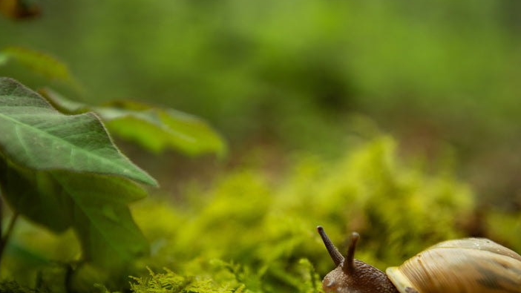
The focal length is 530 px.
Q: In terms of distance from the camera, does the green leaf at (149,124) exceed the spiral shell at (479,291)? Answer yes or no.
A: Yes.
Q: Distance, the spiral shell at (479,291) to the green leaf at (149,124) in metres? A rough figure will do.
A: 0.06
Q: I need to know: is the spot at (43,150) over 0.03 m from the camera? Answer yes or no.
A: Yes.
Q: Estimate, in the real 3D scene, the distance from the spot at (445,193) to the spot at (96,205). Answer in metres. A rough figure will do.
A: 0.07
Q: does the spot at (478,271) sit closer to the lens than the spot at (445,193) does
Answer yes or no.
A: Yes.
